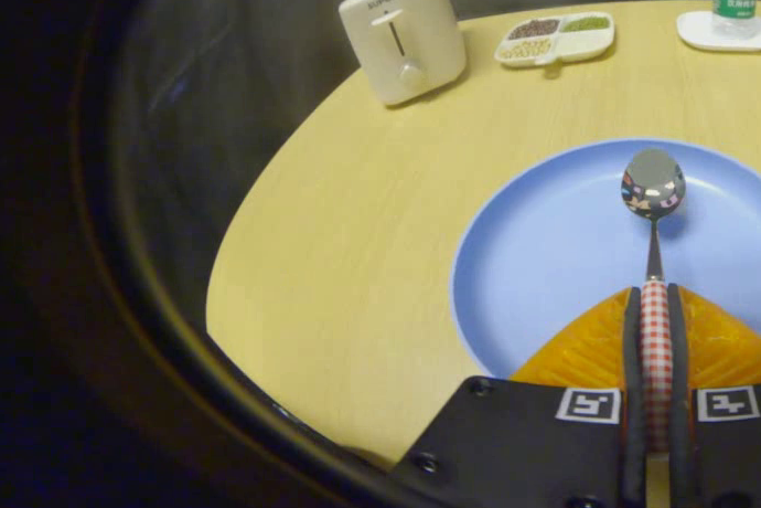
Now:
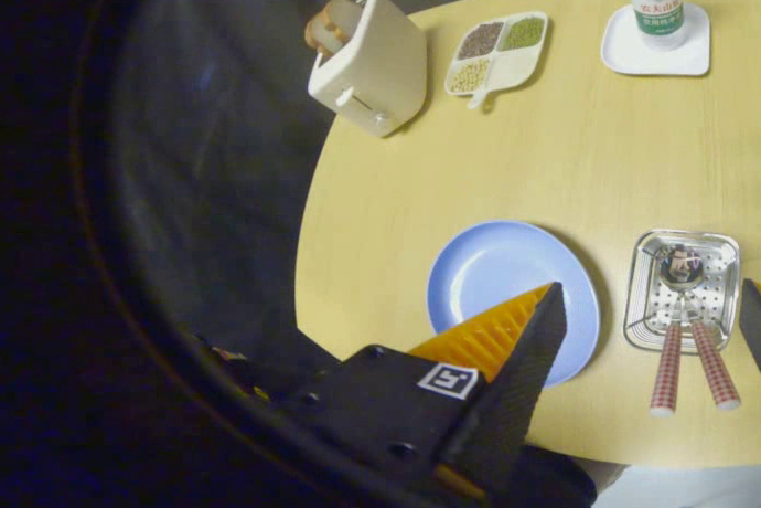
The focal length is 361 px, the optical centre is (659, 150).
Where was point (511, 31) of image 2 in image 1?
[571, 23]
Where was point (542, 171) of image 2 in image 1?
[639, 118]
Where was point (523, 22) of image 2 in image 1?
[582, 19]
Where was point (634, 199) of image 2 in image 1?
out of view
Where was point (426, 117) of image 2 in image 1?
[458, 89]
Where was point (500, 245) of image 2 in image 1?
[592, 183]
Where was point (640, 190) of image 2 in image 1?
out of view
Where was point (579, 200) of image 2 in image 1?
[699, 138]
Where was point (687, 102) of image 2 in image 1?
out of view
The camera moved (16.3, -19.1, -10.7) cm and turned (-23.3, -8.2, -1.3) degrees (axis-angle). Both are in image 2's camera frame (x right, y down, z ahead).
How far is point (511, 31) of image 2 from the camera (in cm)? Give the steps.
Match in image 1: (571, 23)
Lens distortion: too large to triangulate
Depth ≈ 48.6 cm
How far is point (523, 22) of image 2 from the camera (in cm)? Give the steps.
Match in image 1: (582, 19)
Lens distortion: too large to triangulate
Depth ≈ 49.0 cm
